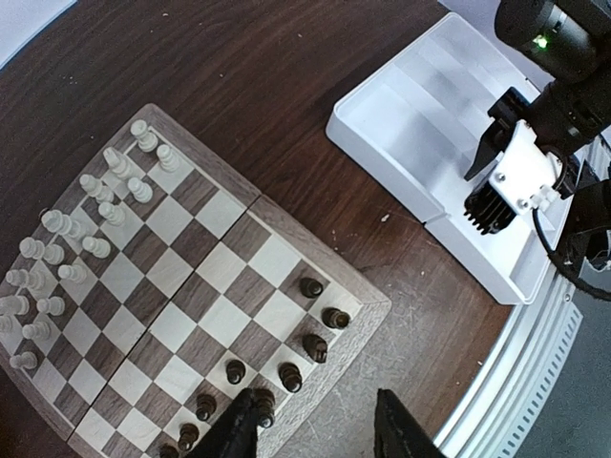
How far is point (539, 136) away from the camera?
0.21 metres

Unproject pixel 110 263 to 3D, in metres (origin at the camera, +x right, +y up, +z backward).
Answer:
(-0.165, -0.021, -0.224)

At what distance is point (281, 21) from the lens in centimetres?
32.3

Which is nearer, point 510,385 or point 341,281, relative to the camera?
point 341,281

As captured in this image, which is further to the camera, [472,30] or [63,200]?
[472,30]

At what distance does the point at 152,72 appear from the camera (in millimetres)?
285

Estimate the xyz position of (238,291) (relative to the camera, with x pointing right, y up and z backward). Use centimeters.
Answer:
(-5.8, -4.1, -23.9)

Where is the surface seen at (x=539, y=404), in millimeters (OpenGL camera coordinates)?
(277, -203, -292)

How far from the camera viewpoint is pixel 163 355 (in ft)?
0.72

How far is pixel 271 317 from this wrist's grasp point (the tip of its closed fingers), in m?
0.15

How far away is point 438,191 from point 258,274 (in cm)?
19.8

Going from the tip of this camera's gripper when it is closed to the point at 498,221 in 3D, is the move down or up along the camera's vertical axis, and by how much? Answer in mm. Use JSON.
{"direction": "up", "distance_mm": 65}

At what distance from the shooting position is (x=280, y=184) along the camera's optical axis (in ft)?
0.94

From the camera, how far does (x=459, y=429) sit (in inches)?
10.77

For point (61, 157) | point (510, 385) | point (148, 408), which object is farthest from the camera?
point (510, 385)

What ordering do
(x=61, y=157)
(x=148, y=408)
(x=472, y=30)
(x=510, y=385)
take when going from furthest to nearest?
(x=472, y=30), (x=510, y=385), (x=61, y=157), (x=148, y=408)

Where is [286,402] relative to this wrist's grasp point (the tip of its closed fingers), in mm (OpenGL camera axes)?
(-23, -76, -138)

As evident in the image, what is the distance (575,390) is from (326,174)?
43.6 cm

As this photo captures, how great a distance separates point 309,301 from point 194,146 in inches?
6.35

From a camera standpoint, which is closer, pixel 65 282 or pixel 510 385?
pixel 65 282

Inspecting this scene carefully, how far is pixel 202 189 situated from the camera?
24.8 centimetres

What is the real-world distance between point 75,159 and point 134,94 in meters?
0.09

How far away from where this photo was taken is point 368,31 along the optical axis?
34.3cm

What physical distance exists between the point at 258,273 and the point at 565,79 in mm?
266

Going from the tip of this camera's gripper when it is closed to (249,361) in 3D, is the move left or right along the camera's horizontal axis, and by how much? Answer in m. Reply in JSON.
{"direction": "left", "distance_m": 0.051}

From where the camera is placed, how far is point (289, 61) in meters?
0.31

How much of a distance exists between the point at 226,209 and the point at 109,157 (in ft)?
0.34
